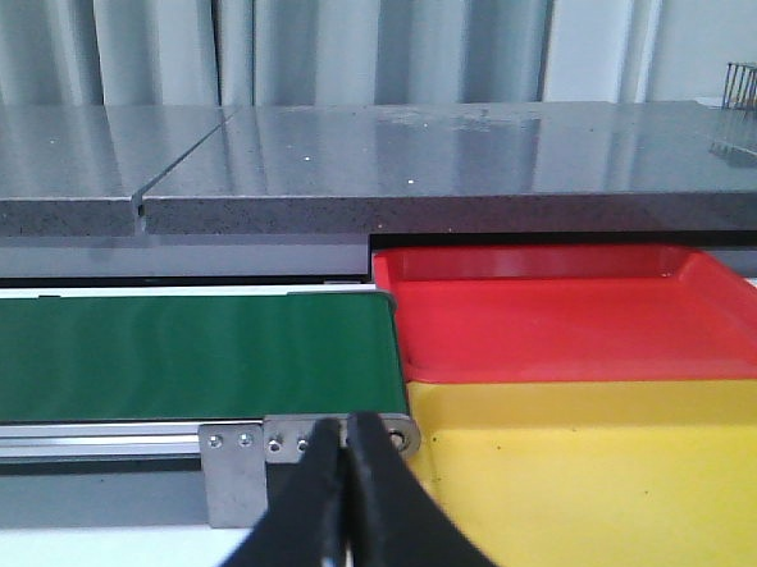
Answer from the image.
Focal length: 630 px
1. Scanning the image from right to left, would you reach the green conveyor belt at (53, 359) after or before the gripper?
after
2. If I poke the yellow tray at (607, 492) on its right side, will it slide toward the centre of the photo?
yes
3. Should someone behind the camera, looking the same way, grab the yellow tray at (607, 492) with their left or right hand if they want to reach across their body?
left
